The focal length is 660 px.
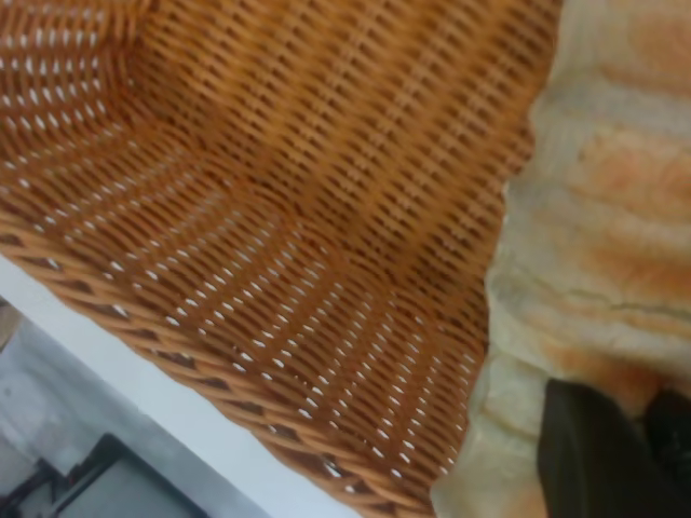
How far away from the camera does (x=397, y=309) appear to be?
254mm

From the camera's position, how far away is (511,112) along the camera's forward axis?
0.744 feet

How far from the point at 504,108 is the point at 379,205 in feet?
0.187

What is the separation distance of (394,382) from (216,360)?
6.6 centimetres

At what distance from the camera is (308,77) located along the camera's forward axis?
0.791 feet

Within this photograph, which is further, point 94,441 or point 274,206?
point 94,441

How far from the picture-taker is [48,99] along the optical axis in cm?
23.3

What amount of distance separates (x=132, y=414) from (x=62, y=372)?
0.090 meters

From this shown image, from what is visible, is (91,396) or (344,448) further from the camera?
(91,396)

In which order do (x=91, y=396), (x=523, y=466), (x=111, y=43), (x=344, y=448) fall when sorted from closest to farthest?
(x=523, y=466) < (x=344, y=448) < (x=111, y=43) < (x=91, y=396)

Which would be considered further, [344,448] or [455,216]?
[455,216]

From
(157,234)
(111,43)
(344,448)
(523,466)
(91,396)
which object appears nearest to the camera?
(523,466)

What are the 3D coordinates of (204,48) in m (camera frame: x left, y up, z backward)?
(0.051, 0.082, -0.250)

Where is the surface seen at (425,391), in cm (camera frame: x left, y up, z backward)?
(-3.0, -4.5, -23.2)

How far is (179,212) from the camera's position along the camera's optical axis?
23.6 centimetres

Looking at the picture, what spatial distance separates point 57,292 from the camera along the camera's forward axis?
197mm

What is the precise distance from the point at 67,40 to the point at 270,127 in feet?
0.252

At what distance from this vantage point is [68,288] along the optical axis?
7.74 inches

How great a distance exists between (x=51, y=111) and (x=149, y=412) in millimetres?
150

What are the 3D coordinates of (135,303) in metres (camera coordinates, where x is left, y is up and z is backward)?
(0.061, -0.012, -0.197)

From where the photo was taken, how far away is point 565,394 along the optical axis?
10.9cm

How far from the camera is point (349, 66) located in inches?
9.29

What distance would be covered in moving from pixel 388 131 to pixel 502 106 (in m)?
0.041
